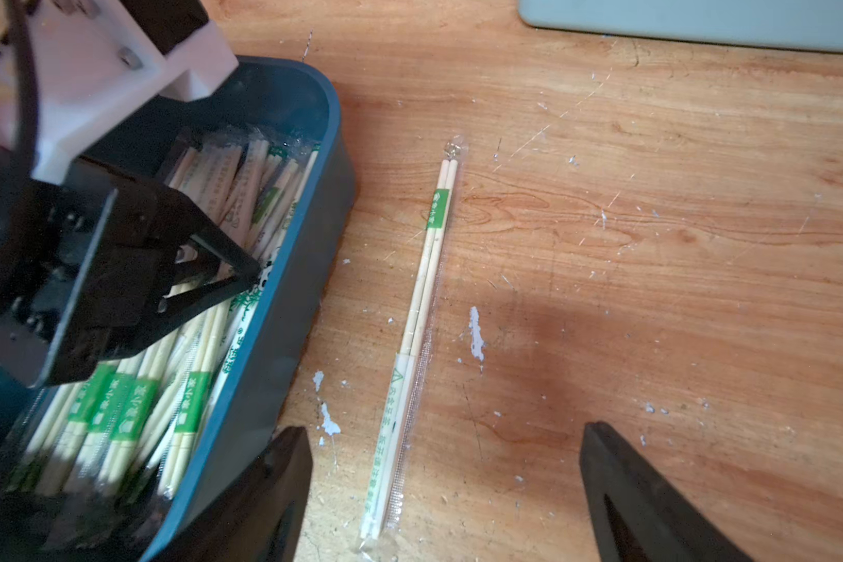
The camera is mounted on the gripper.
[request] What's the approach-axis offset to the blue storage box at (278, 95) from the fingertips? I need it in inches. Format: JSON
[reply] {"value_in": 6.8}
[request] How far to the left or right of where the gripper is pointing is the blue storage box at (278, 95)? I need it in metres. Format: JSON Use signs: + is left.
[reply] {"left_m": 0.108}
